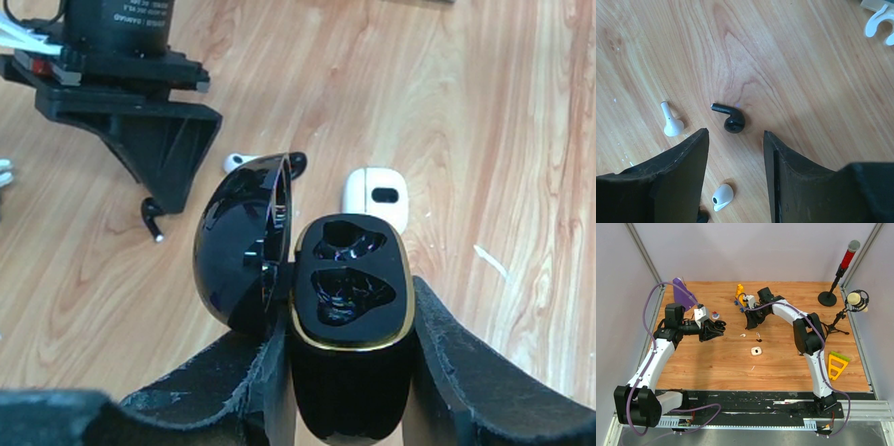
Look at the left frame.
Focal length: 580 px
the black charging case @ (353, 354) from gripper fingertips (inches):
2
